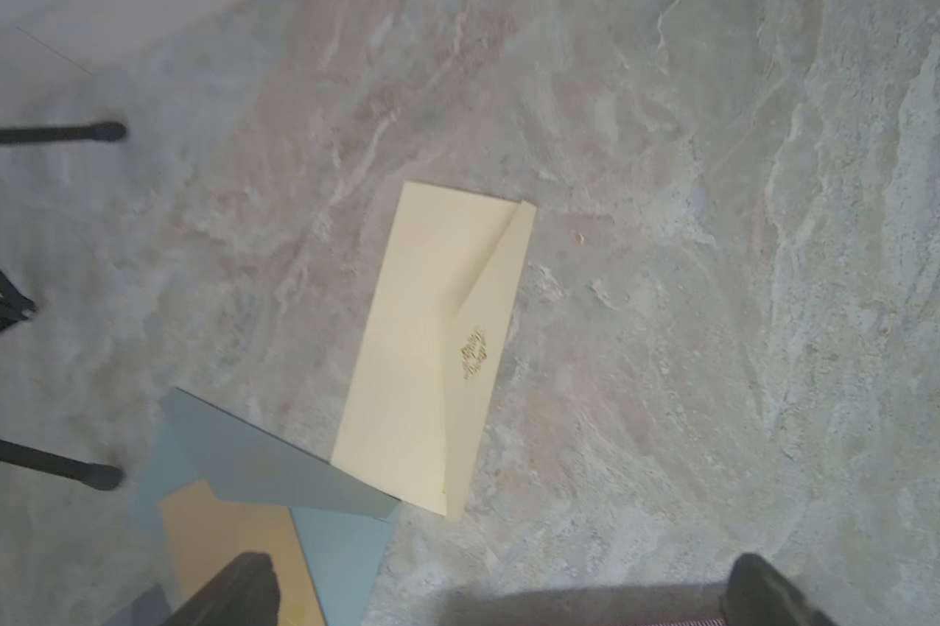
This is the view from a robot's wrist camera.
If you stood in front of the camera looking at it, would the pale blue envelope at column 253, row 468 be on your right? Yes.
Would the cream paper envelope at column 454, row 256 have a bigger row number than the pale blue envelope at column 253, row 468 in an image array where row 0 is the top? No.
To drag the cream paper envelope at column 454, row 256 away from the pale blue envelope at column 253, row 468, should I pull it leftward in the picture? No.
